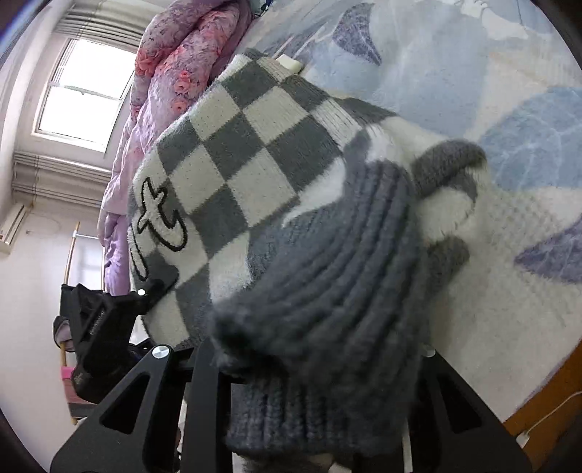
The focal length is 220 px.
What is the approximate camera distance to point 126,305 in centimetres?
18.4

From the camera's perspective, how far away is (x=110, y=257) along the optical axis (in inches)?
37.94

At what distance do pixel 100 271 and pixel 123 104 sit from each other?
2043 mm

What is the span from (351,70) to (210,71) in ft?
1.564

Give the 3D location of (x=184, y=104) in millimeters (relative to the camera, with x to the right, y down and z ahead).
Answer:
(-301, -388, 518)

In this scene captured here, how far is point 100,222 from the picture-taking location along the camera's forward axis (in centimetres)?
111.0

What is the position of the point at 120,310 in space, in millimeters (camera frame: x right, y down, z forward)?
(-175, 73, 178)

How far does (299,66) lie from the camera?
305 millimetres

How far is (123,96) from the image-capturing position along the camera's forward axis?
5.918 feet

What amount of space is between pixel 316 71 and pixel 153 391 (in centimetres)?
40.1

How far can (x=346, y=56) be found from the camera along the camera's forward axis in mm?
248

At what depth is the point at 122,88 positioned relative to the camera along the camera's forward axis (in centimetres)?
174.9

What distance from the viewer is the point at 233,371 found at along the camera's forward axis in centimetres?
7.2

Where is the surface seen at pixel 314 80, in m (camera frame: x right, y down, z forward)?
(0.038, -0.245, 0.286)

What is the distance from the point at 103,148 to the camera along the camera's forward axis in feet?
6.652
